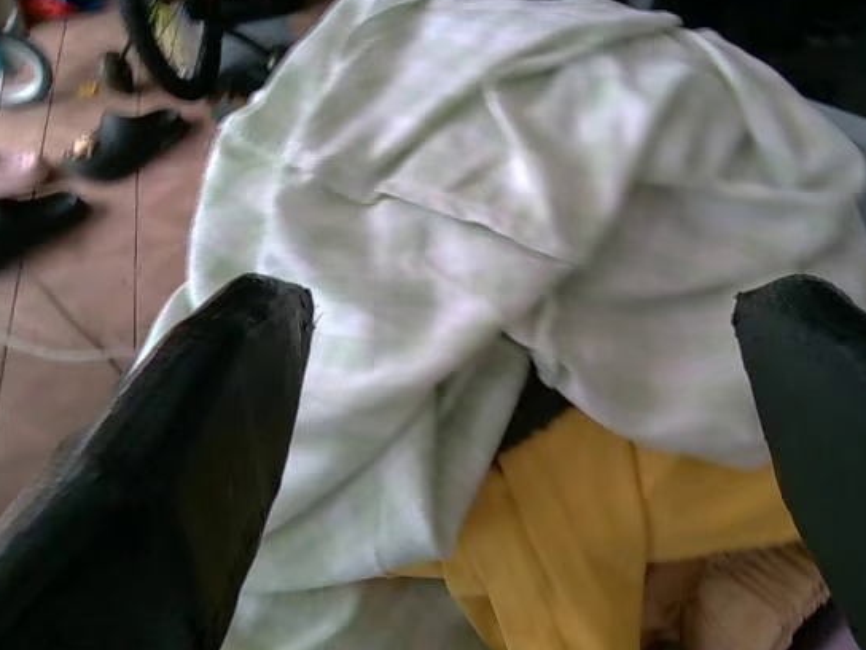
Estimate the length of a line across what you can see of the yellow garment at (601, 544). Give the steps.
True size ≈ 6.2 cm
Endpoints: (529, 438), (642, 603)
Size in the image = √((642 − 529)² + (603 − 438)²) = 200 px
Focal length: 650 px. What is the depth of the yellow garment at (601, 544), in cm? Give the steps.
Distance = focal length × true size ÷ size in the image = 650 × 6.2 ÷ 200 = 20.1 cm
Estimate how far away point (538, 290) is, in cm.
18.5
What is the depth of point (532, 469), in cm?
21.2
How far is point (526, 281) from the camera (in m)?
0.18
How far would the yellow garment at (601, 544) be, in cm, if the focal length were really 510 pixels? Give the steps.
Distance = focal length × true size ÷ size in the image = 510 × 6.2 ÷ 200 = 15.8 cm
